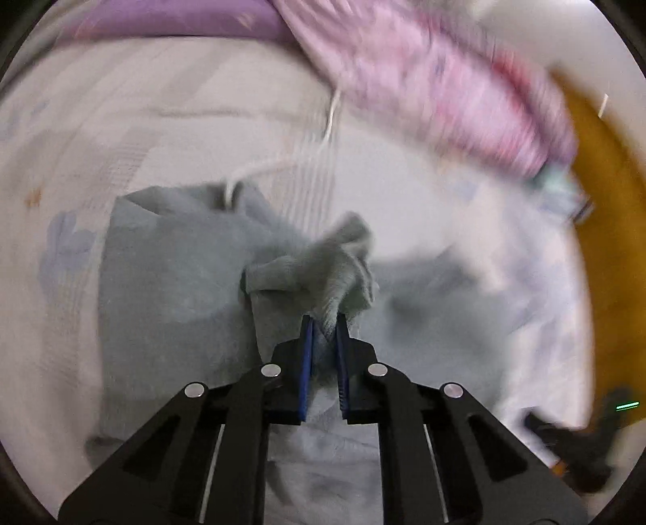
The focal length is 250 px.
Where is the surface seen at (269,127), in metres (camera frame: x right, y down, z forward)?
(-0.066, -0.165, 0.274)

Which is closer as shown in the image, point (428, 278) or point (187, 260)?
point (187, 260)

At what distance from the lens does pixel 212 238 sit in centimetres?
17.1

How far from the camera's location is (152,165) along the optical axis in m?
0.204

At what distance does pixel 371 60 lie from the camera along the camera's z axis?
14.16 inches

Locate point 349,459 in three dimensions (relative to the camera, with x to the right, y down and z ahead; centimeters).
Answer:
(2.3, 17.4, 16.2)

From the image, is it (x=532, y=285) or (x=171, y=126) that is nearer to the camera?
(x=171, y=126)

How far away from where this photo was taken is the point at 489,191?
43.1 centimetres

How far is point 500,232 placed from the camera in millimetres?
392

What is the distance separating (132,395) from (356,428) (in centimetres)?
17.7

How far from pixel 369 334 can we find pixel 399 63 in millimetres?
502

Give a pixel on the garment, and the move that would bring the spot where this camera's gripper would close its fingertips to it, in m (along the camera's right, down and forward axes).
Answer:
[319, 262], offset (-0.002, -0.033, 0.015)

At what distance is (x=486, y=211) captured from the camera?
1.298 ft

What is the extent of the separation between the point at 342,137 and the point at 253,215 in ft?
0.642

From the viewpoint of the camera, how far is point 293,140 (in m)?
0.279

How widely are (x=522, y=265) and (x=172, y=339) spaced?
0.582 m

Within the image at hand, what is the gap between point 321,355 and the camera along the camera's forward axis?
0.348 feet

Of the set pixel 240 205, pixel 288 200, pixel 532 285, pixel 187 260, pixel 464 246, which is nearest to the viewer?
pixel 187 260
